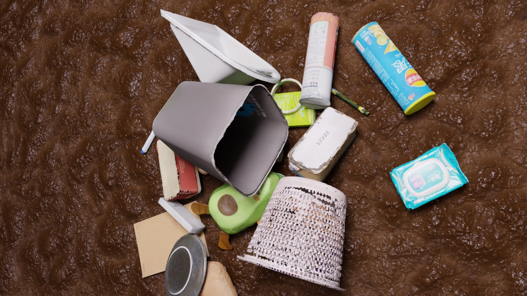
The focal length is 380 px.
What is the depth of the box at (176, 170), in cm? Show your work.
Edge pixels: (160, 140), (169, 200)
Real size across the line of sight ≈ 15.9 cm
Apparent size = √((169 − 160)² + (200 − 140)²) = 61 px
Depth = focal length × real size / apparent size = 380 × 15.9 / 61 = 99.0 cm
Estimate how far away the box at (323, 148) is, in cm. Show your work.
Edge pixels: (345, 114), (298, 175)
Real size across the line of sight ≈ 16.9 cm
Apparent size = √((345 − 298)² + (175 − 114)²) = 77 px
Depth = focal length × real size / apparent size = 380 × 16.9 / 77 = 83.4 cm
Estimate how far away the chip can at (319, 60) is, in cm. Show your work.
Edge pixels: (324, 12), (314, 108)
Real size across the line of sight ≈ 22.4 cm
Apparent size = √((324 − 314)² + (108 − 12)²) = 97 px
Depth = focal length × real size / apparent size = 380 × 22.4 / 97 = 87.8 cm
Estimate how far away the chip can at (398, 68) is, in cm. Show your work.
Edge pixels: (359, 29), (423, 107)
Real size across the line of sight ≈ 22.0 cm
Apparent size = √((423 − 359)² + (107 − 29)²) = 101 px
Depth = focal length × real size / apparent size = 380 × 22.0 / 101 = 82.8 cm
